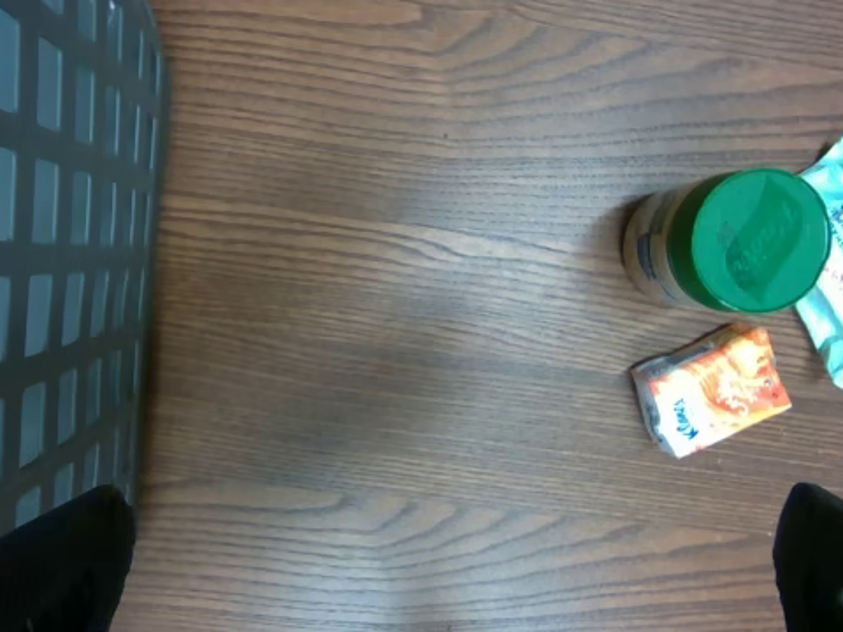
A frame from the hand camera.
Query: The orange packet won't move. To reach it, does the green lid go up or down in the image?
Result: Down
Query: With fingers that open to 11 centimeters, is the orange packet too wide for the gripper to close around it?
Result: No
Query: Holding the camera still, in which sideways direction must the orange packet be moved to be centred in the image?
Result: Left
